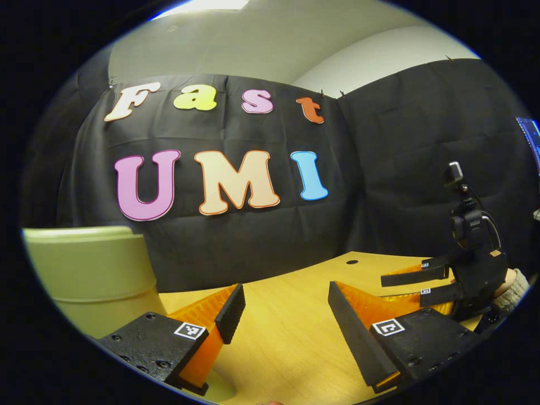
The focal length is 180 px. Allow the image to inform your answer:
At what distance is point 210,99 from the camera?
747mm

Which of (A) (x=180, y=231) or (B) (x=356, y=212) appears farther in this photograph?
(B) (x=356, y=212)

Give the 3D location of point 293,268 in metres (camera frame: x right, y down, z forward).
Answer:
(0.101, 0.329, 0.736)

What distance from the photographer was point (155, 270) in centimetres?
53.0

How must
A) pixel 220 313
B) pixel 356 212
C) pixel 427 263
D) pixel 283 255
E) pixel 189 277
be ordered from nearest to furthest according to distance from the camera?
1. pixel 220 313
2. pixel 427 263
3. pixel 189 277
4. pixel 283 255
5. pixel 356 212

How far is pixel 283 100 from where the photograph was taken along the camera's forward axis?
36.51 inches

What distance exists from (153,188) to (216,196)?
25.2 cm

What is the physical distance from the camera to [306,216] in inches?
31.37

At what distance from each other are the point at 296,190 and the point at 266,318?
0.603 m

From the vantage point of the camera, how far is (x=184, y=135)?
65.7 centimetres

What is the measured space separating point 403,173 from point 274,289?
2.856 feet

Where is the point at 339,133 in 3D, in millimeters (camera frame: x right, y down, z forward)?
(437, -509, 1022)

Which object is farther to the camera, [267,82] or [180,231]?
[267,82]

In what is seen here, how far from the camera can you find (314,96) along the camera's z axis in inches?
41.67

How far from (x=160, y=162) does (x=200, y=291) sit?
0.576m

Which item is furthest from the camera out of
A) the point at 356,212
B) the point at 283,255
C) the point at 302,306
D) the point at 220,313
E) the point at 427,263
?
the point at 356,212

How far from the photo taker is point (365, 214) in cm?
88.4

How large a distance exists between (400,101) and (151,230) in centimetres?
149.6

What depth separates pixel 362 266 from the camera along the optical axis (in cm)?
62.6

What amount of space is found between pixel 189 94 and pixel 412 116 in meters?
1.239

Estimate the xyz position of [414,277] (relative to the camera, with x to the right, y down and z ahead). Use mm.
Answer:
(235, 140, 202)

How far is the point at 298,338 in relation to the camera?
0.266 meters

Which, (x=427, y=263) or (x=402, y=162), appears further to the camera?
(x=402, y=162)
